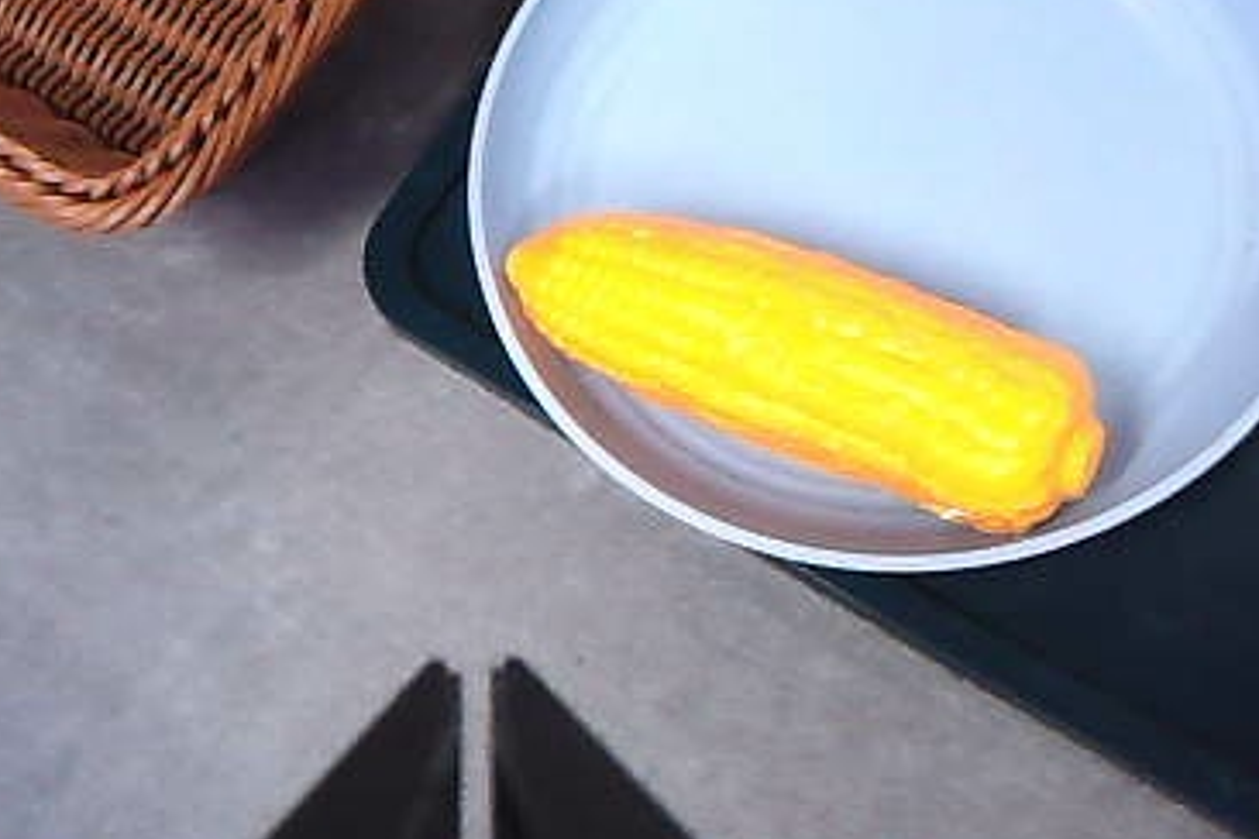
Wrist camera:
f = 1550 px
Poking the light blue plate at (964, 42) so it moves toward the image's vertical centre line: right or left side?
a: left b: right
b

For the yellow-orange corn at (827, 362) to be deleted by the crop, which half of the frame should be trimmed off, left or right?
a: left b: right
b

